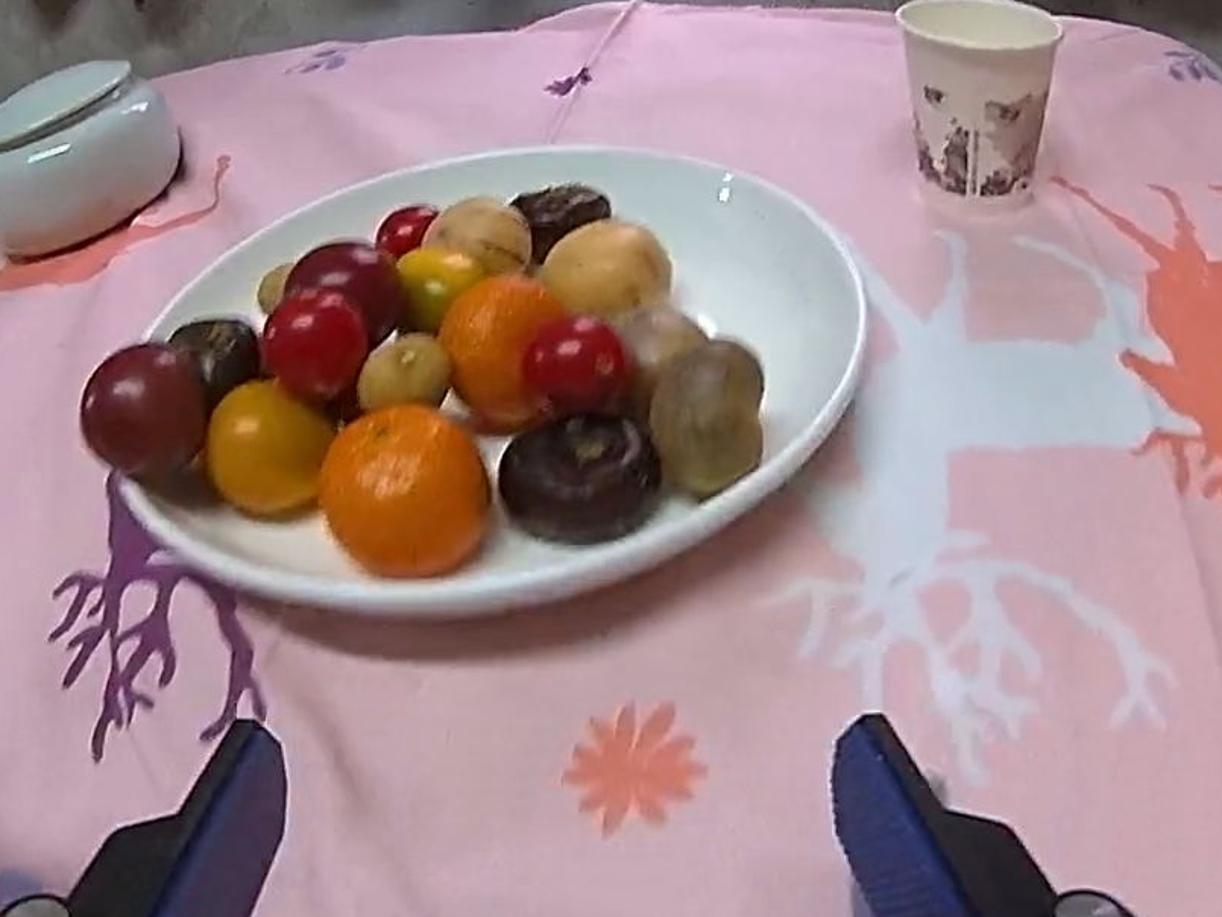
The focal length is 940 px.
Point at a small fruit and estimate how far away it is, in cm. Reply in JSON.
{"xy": [404, 491], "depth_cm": 23.3}
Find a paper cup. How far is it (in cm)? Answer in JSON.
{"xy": [976, 58], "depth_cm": 30.7}
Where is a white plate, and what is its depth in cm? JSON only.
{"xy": [767, 278], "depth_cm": 32.5}
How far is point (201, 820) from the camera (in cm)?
9.1
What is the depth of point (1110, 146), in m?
0.39
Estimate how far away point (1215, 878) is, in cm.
15.9
